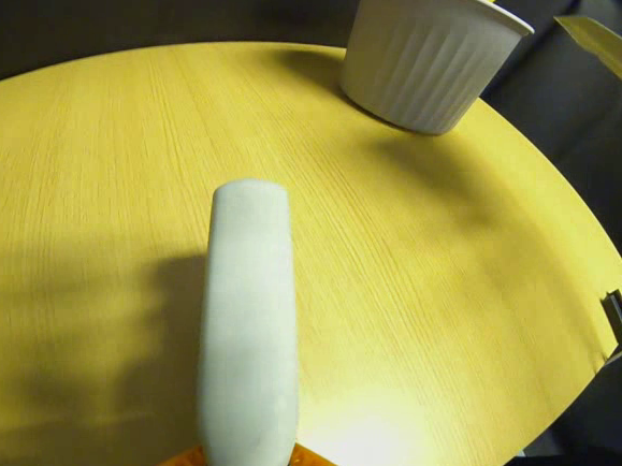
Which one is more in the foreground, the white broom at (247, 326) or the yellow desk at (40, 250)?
the white broom
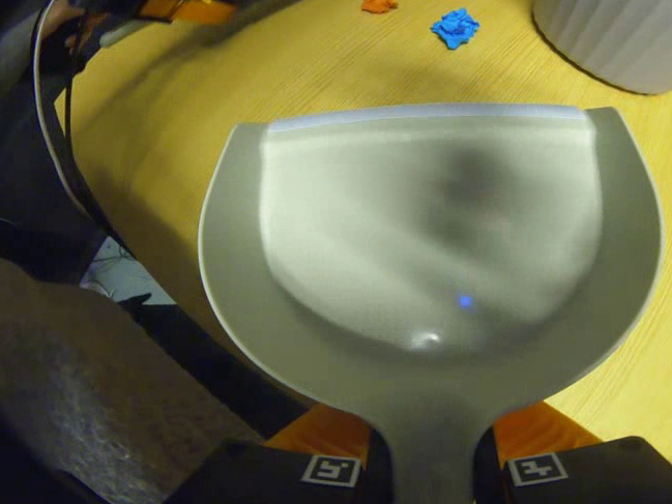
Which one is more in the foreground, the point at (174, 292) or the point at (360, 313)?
the point at (360, 313)
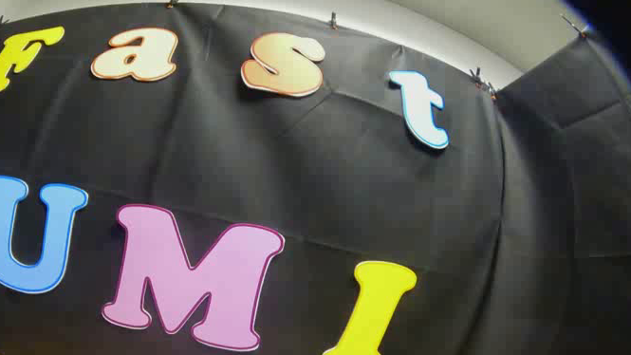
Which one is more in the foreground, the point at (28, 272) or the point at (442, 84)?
the point at (28, 272)
